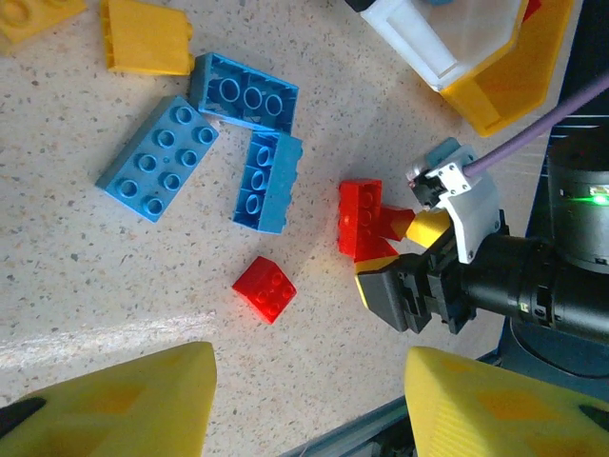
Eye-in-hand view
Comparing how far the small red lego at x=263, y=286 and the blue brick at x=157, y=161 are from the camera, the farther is the small red lego.
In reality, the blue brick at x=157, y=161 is 3.4 centimeters wide.
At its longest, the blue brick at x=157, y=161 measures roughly 6.3 centimeters.
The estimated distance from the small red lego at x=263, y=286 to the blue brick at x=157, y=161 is 11.2 centimeters.
